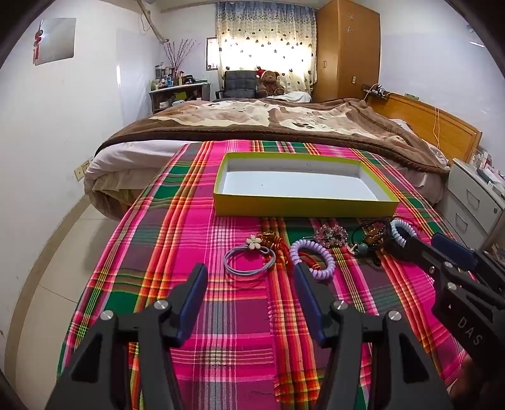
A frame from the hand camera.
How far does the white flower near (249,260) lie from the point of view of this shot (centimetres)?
Depth: 20.2 cm.
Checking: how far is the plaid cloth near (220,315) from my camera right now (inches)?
It's 6.0 in away.
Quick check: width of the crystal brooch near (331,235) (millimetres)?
About 26 mm.
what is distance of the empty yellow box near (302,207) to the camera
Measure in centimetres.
That's 24.1 cm.
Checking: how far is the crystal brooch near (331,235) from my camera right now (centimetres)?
Estimated at 22.1 cm.
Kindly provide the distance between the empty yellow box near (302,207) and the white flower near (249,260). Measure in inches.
I'd say 3.8 in.
